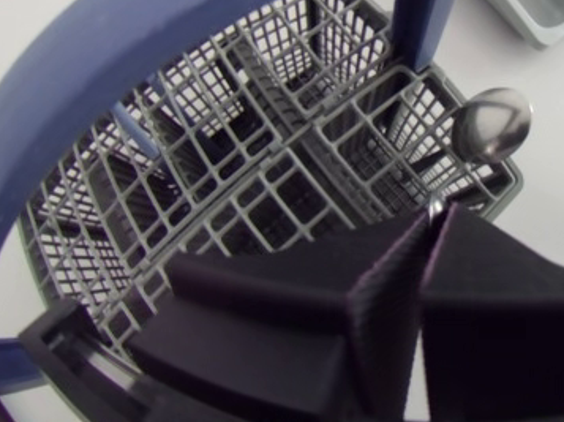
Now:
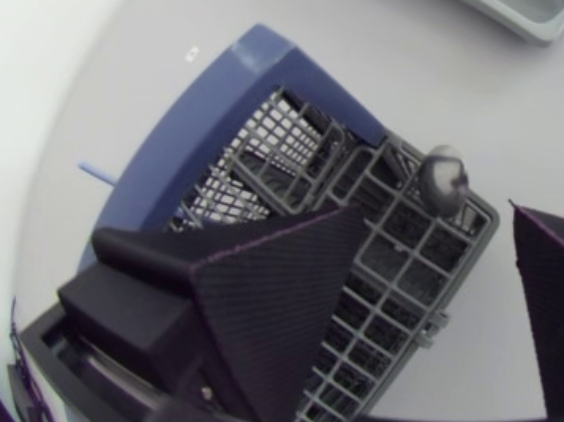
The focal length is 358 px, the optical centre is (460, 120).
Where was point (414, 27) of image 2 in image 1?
out of view
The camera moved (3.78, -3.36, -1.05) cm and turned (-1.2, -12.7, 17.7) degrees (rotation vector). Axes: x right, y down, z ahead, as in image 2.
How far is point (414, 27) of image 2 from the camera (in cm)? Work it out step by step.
In image 1: out of view, so can't triangulate
Depth by eye: about 32.3 cm
